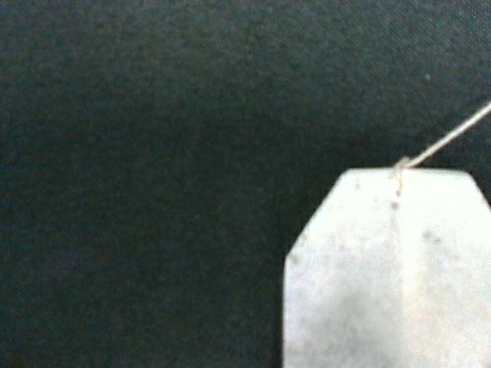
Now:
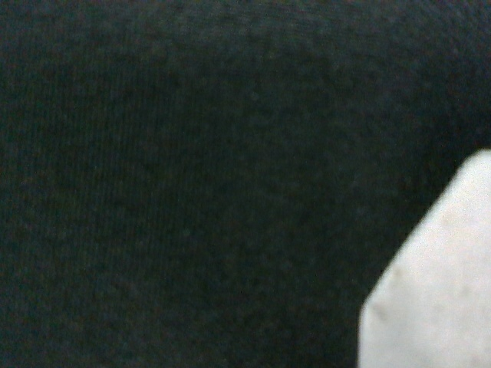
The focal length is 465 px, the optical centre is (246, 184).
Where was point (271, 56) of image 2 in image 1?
[246, 116]
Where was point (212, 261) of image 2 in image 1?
[213, 233]
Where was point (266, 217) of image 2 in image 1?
[243, 208]
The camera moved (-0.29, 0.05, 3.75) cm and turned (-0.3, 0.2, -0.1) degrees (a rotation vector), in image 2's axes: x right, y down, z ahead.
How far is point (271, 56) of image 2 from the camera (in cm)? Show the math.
Match in image 1: (246, 116)
Lens distortion: small
Corrected for the turn = (246, 116) rotated by (0.3, -0.2, 0.1) degrees = (244, 114)
Disparity in y = 114 - 56 = 58 px
Pixels from centre = 114 - 184 = -70 px
Depth = (focal length * move down - pixels from centre * move ahead) / disparity = (465 * 0.05 - (-70) * 3.75) / 58 = (23.25 - (-262.5)) / 58 = 285.75 / 58 = 4.9 cm
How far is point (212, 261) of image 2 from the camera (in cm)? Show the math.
Match in image 1: (213, 233)
Lens distortion: small
Corrected for the turn = (213, 233) rotated by (0.3, -0.2, 0.1) degrees = (211, 230)
Disparity in y = 230 - 261 = -31 px
Pixels from centre = 230 - 184 = 46 px
Depth = (focal length * move down - pixels from centre * move ahead) / disparity = (465 * 0.05 - 46 * 3.75) / (-31) = (23.25 - 172.5) / (-31) = -149.25 / (-31) = 4.8 cm
